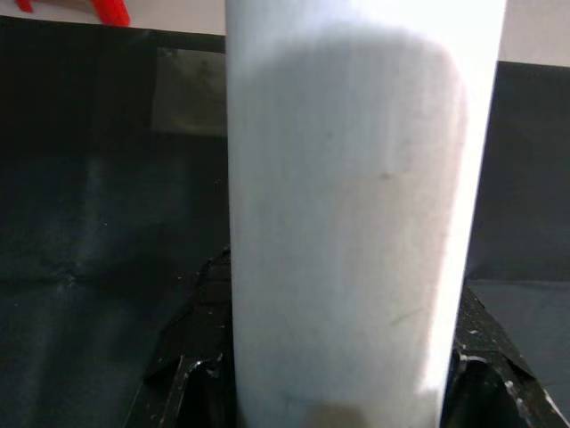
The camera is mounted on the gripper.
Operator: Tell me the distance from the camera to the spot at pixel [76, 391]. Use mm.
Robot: about 160 mm
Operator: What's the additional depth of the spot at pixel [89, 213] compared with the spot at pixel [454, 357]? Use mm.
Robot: about 124 mm
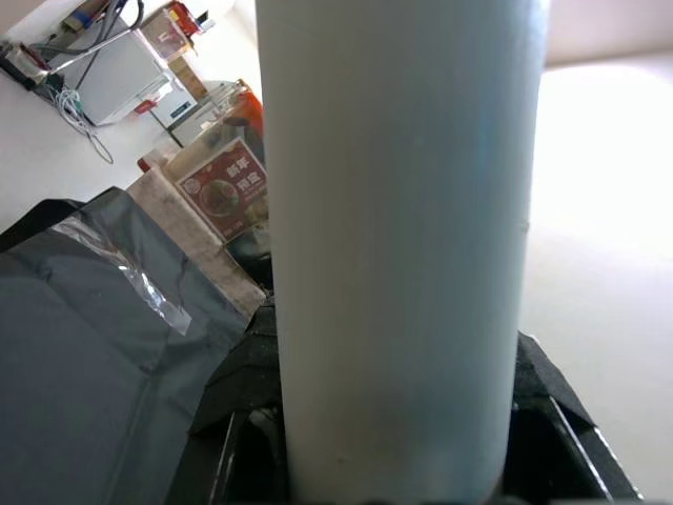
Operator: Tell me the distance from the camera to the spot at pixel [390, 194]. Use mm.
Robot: about 48 mm
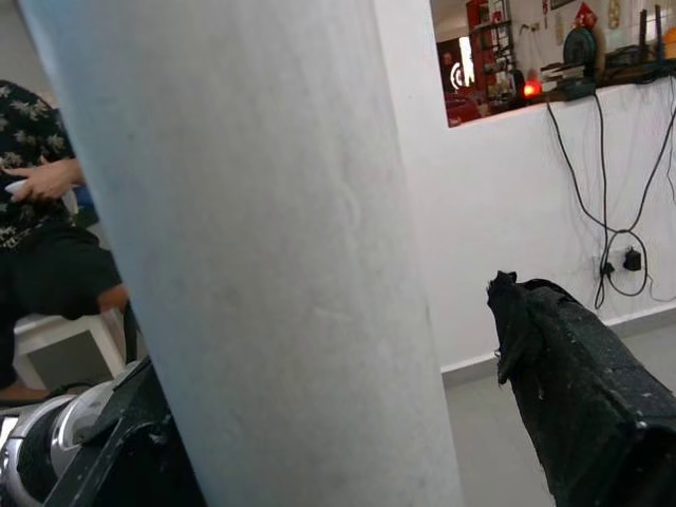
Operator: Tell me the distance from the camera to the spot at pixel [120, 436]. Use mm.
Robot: about 63 mm
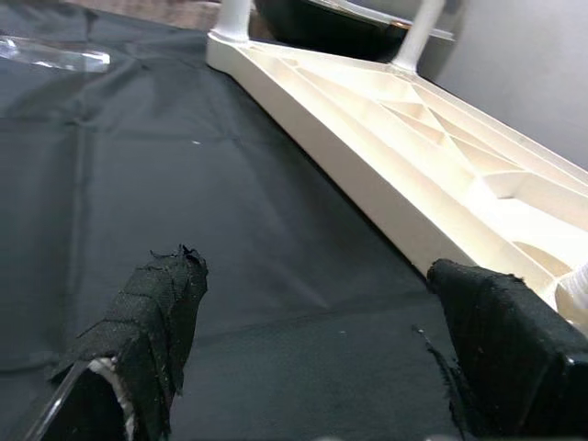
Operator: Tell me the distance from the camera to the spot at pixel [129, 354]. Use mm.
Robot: about 62 mm
